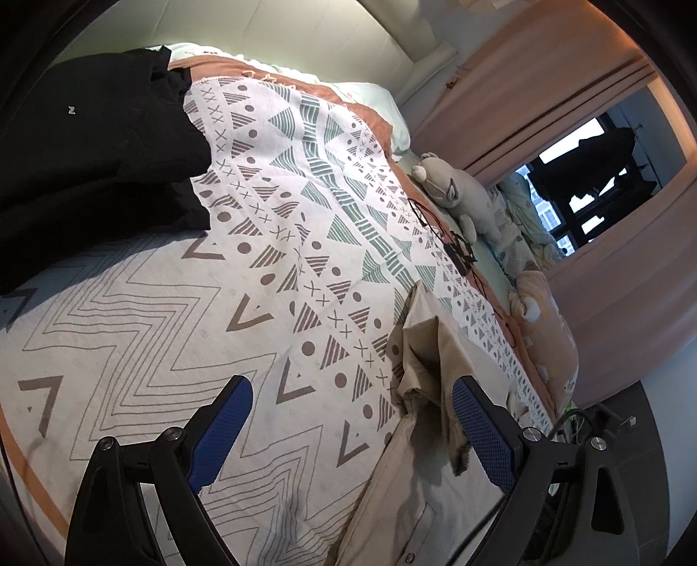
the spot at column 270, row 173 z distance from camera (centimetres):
36
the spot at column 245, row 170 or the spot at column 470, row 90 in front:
spot at column 245, row 170
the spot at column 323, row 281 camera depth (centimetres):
33
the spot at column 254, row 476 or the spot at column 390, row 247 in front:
spot at column 254, row 476
